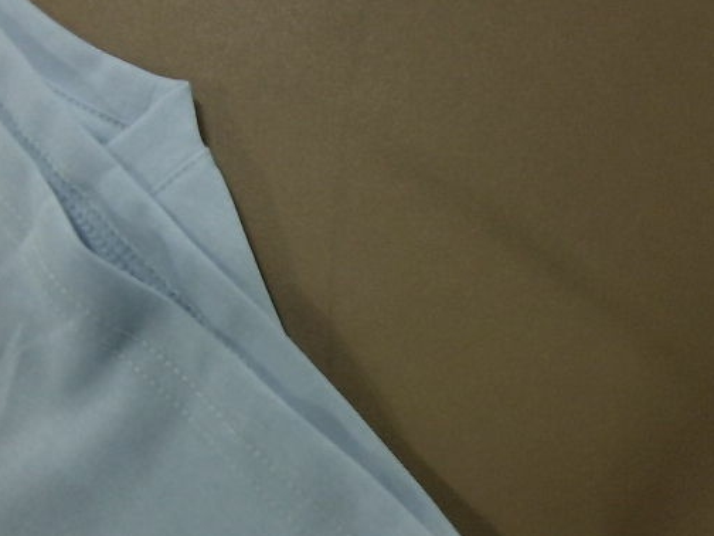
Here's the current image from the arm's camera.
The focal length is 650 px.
<question>Give me the direct distance from point x=442, y=116 to point x=612, y=426.
Options: 15 cm | 8 cm</question>
<answer>8 cm</answer>
<question>Could you estimate how far point x=359, y=134 is from the camera?
Options: 5 cm | 8 cm | 17 cm | 11 cm</question>
<answer>17 cm</answer>
<question>Is the camera more than 10 cm away from point x=40, y=394?
Options: Yes | No</question>
<answer>Yes</answer>
<question>So how far away from us is point x=206, y=417 in this picture?
Options: 23 cm | 8 cm | 11 cm | 16 cm</question>
<answer>16 cm</answer>
<question>Estimate depth: point x=612, y=426.
Options: 10 cm | 15 cm | 22 cm</question>
<answer>15 cm</answer>
<question>Determine the distance from point x=174, y=387 to point x=206, y=417. No need to be exact.</question>
<answer>1 cm.</answer>
<question>Looking at this photo, what's the depth of point x=295, y=126?
Options: 8 cm | 17 cm | 11 cm | 5 cm</question>
<answer>17 cm</answer>
<question>I need the actual distance from point x=295, y=126 to point x=40, y=394, not the on-screen one.
Options: 5 cm | 2 cm | 9 cm | 1 cm</question>
<answer>9 cm</answer>
